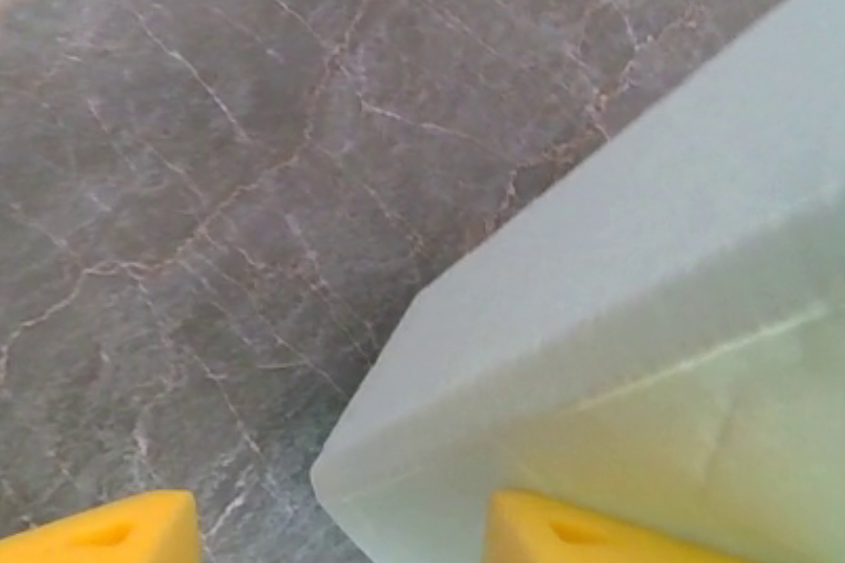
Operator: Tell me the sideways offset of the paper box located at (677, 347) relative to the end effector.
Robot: right 0.027 m
